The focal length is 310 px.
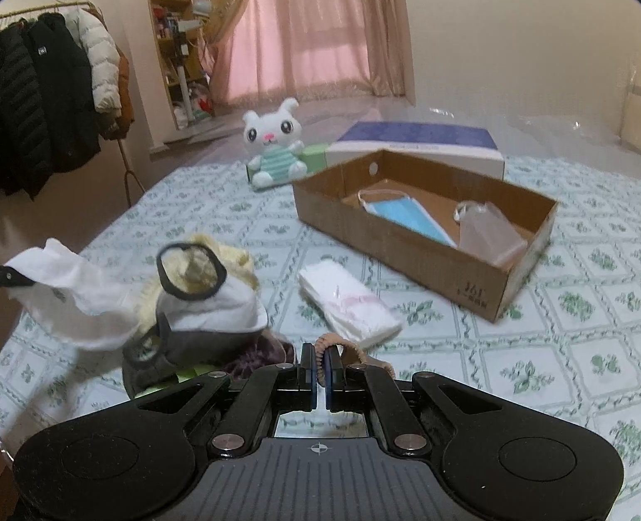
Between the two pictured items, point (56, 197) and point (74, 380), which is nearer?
point (74, 380)

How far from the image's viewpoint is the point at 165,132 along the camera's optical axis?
164.5 cm

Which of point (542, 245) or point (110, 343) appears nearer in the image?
point (110, 343)

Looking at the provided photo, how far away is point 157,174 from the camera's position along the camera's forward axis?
164.7 centimetres

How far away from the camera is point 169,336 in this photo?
0.221 meters

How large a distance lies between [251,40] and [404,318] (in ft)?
7.434

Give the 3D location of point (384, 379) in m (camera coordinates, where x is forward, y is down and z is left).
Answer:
(0.087, 0.035, -0.019)

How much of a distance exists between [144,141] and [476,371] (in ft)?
6.317

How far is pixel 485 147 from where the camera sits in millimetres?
538

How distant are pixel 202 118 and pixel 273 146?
1.585 metres

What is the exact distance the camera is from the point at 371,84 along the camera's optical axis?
5.989ft

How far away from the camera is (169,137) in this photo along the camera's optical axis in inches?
64.08

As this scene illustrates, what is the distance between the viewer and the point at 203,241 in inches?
12.23

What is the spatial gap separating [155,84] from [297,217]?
1704 millimetres

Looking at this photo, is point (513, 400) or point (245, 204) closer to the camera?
point (513, 400)

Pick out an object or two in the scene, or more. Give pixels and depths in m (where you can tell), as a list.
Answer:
- tissue pack (349, 306): 0.298 m
- plush rabbit (276, 146): 0.595 m
- bed cover (528, 364): 0.225 m
- cardboard box (424, 256): 0.313 m
- tan hair tie (340, 352)
- blue face mask (407, 214): 0.462 m

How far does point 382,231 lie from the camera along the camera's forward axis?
0.348 meters

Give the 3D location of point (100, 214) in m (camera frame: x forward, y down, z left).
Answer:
(1.328, -0.261, 1.156)
